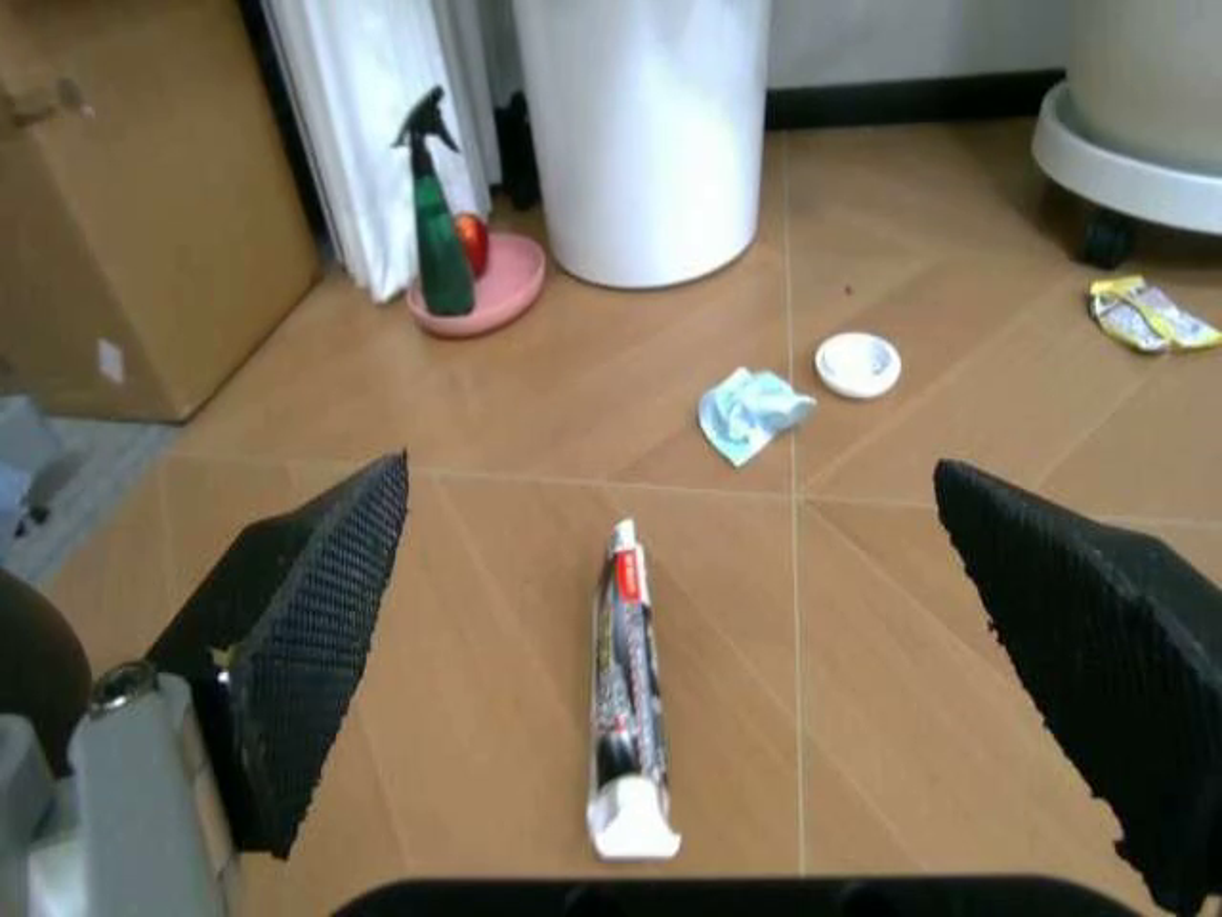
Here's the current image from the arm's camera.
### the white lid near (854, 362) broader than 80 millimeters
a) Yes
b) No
a)

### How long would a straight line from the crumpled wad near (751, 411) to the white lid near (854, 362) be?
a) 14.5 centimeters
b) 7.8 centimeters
a)

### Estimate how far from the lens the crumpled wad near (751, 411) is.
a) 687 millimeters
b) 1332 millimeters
a)

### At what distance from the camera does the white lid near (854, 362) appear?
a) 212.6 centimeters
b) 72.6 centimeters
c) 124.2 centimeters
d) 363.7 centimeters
b)

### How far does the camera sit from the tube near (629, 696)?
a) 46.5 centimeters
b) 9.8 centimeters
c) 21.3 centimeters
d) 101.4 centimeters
a)

